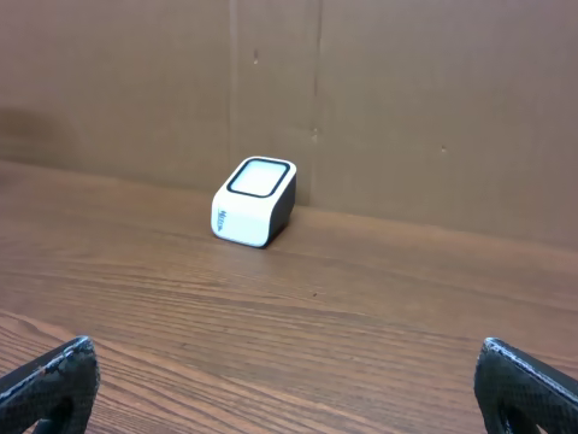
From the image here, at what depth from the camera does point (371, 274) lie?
48.0cm

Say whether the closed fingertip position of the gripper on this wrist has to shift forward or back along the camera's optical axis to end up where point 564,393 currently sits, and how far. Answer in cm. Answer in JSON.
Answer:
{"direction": "back", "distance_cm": 2.9}

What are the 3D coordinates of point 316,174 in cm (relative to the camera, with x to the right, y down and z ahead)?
(4.5, -7.1, 64.9)

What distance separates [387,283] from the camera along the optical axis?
0.462 metres

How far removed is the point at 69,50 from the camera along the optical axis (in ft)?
2.359

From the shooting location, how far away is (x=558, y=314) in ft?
1.374

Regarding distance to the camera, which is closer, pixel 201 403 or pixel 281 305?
pixel 201 403

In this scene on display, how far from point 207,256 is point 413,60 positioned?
389 mm

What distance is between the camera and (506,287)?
0.461m

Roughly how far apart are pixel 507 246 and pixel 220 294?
40.8cm

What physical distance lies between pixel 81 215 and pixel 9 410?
61.2 centimetres

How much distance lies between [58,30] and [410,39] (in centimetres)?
62.9

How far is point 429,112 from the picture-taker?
560mm

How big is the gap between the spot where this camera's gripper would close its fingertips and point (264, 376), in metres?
0.257

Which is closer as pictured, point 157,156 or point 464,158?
point 464,158

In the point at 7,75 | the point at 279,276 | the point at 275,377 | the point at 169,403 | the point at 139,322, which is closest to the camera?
the point at 169,403

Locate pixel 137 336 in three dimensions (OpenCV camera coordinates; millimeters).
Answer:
(-144, 114, 368)

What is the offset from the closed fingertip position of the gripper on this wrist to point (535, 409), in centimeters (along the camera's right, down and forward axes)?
(4.8, 0.2, -2.1)

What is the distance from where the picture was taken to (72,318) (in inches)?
15.31

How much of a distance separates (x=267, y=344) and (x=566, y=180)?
0.466m

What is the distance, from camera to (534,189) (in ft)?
1.812

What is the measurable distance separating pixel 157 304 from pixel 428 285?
30.8 centimetres

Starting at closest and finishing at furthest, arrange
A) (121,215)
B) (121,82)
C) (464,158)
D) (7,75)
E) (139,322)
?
(139,322)
(464,158)
(121,215)
(121,82)
(7,75)

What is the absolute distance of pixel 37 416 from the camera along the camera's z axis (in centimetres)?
7.3

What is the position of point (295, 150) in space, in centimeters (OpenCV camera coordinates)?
(1.1, -11.0, 64.5)

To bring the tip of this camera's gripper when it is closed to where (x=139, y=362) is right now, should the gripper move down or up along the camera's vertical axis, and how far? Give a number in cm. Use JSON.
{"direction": "down", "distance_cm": 9.3}

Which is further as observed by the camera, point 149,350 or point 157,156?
point 157,156
